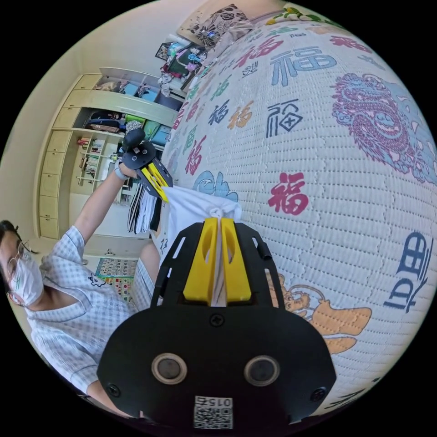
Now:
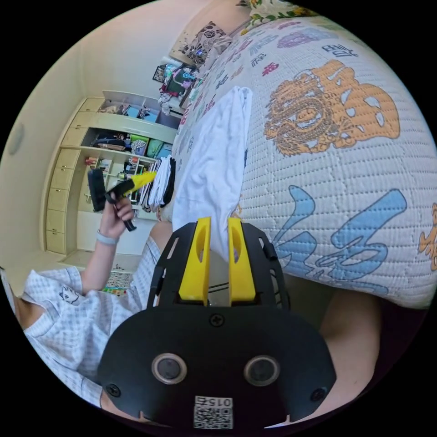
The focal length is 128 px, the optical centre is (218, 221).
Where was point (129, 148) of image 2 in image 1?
[124, 129]
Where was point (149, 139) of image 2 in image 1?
[146, 120]
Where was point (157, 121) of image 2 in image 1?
[156, 100]
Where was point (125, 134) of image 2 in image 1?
[120, 114]
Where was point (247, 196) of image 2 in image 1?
hidden
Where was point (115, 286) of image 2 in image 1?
[108, 274]
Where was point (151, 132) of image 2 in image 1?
[148, 113]
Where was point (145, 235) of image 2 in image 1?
hidden
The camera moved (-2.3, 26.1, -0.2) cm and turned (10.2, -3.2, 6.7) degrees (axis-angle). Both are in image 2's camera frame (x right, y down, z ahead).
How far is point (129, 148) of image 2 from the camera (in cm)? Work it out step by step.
Same point in image 1: (124, 129)
Lens distortion: too large to triangulate
Depth ~ 172.1 cm
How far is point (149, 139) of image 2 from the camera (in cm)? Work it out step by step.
Same point in image 1: (146, 120)
Lens distortion: too large to triangulate
Depth ~ 181.7 cm
